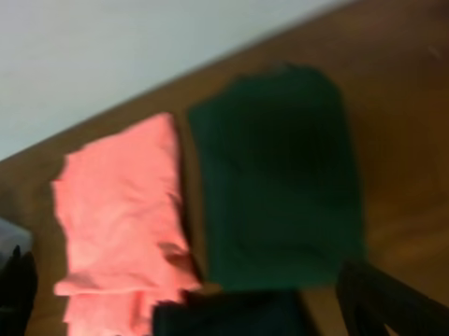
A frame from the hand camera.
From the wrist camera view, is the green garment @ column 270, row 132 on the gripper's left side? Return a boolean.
False
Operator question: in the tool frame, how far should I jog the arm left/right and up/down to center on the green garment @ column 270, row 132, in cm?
right by 9, down by 3
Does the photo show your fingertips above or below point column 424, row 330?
Above
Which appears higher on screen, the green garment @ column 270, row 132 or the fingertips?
The green garment @ column 270, row 132
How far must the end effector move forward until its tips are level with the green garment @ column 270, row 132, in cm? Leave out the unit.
25
